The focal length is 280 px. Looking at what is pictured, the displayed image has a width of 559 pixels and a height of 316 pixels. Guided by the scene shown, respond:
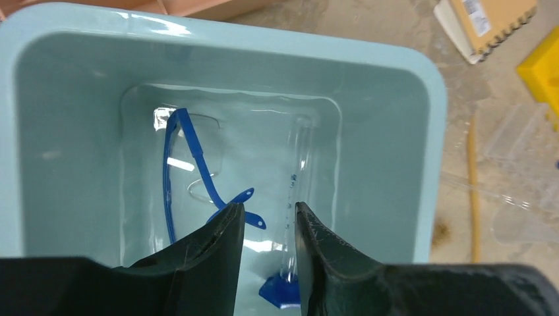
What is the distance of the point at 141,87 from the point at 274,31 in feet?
0.423

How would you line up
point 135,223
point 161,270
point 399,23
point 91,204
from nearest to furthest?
point 161,270 < point 91,204 < point 135,223 < point 399,23

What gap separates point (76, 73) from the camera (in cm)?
14.0

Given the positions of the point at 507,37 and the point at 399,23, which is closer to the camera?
the point at 399,23

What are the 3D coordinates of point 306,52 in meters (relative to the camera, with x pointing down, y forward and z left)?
(-0.051, 0.134, -0.011)

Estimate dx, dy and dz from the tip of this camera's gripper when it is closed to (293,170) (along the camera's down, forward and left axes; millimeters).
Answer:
(-15, 138, -17)

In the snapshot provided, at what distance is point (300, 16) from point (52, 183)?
24.3cm

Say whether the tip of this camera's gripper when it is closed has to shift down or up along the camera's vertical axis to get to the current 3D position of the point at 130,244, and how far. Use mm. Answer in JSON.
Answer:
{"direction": "down", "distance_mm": 45}

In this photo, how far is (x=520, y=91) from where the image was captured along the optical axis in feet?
1.131

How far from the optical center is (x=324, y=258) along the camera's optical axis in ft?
0.249

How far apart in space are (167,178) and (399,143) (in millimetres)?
200

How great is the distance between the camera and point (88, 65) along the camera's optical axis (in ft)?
0.460

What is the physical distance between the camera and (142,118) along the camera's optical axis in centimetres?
23.3

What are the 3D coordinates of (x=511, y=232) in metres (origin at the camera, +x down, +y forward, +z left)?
(0.095, 0.370, -0.301)

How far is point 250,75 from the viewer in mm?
178

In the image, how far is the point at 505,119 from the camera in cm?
34.1

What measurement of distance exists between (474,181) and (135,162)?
0.377 m

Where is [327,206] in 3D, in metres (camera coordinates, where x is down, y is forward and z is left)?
(0.044, 0.270, -0.042)

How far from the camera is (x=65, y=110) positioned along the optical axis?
0.141m

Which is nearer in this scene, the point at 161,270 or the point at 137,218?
the point at 161,270

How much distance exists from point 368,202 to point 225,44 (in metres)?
0.147

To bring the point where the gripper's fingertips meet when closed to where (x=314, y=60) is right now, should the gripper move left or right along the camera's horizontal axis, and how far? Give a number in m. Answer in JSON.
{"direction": "right", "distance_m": 0.023}

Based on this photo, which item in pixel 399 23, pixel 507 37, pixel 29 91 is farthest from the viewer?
pixel 507 37

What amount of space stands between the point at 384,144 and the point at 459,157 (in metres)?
0.204

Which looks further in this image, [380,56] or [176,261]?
[380,56]

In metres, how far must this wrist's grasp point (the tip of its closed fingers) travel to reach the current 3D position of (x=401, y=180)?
0.086

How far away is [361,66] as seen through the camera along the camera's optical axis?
0.148 metres
